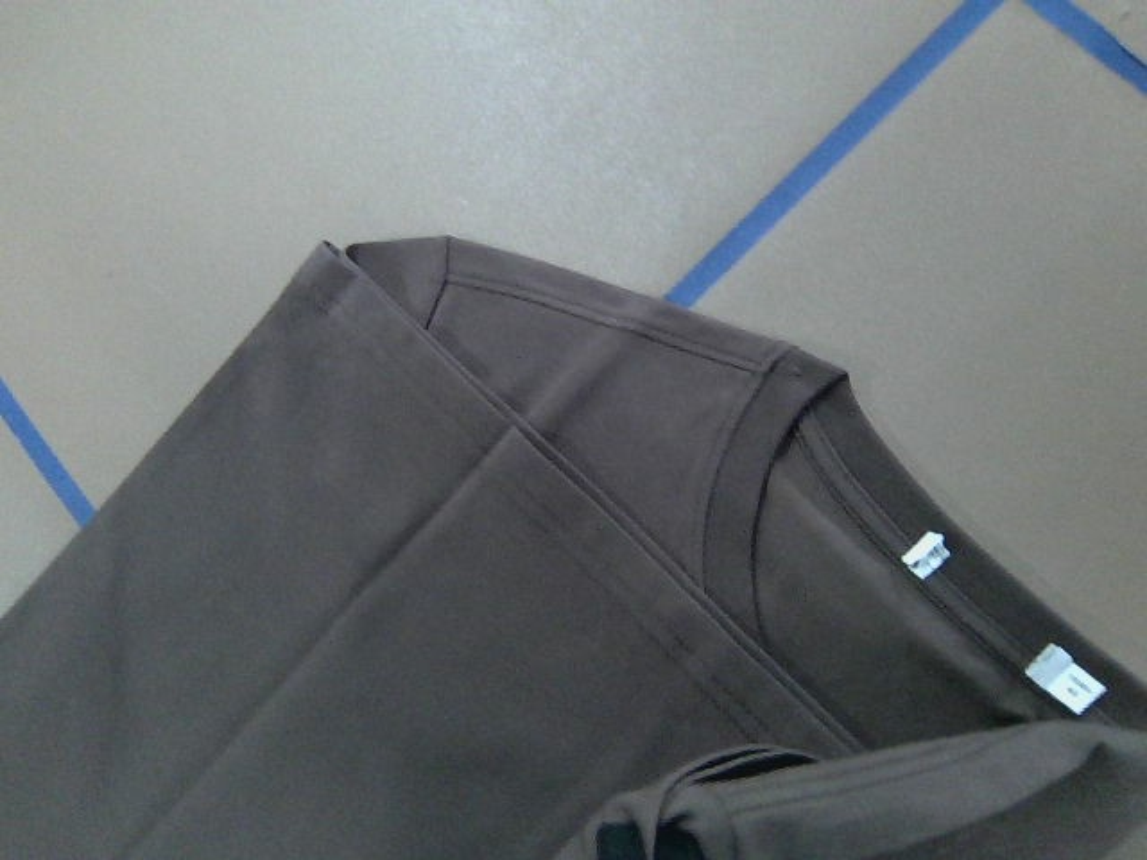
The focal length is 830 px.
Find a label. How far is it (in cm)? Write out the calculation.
Location: (929, 554)
Endpoints: (911, 571), (943, 539)
Span in the image = √((943 - 911)² + (571 - 539)²) = 45 px
Real span ≈ 1.5 cm
Depth = focal length × real span / span in the image = 830 × 1.5 / 45 = 27.7 cm
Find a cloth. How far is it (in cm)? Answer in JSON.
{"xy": [508, 538], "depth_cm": 30.2}
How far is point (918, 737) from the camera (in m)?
0.268
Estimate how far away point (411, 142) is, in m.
0.334
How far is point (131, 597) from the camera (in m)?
0.332
